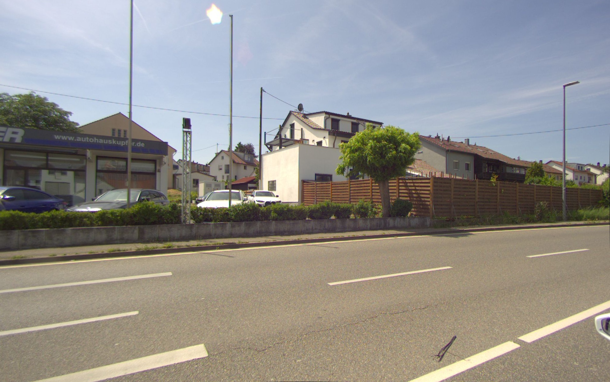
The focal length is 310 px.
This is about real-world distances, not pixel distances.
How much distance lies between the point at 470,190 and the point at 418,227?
504 centimetres

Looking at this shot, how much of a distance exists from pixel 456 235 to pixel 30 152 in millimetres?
21778

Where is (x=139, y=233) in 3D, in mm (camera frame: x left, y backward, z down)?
(4637, -8673, 1061)

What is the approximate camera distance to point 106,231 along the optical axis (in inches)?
328

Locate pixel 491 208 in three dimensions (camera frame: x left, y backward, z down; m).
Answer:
(-9.69, -16.40, 0.74)

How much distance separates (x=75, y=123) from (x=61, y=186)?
1694 centimetres

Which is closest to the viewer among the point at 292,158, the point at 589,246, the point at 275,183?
the point at 589,246

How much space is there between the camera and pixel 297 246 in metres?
8.55

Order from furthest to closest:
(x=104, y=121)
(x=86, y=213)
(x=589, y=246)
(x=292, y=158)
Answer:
1. (x=104, y=121)
2. (x=292, y=158)
3. (x=589, y=246)
4. (x=86, y=213)

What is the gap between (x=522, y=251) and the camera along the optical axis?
27.4ft

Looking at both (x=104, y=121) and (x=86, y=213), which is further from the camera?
(x=104, y=121)

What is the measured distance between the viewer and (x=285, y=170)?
25.1m

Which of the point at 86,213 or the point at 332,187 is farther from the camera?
the point at 332,187

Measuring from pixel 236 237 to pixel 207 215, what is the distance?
1.39 meters

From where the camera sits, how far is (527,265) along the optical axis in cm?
675

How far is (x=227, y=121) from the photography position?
10656mm

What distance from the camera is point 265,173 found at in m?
28.4

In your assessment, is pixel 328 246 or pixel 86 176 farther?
pixel 86 176

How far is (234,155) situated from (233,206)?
72.3 metres

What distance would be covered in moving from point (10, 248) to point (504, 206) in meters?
20.1

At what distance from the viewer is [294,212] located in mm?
11044

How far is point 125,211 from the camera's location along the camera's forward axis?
344 inches

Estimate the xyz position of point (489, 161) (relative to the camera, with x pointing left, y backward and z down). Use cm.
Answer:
(-2773, -4761, -460)
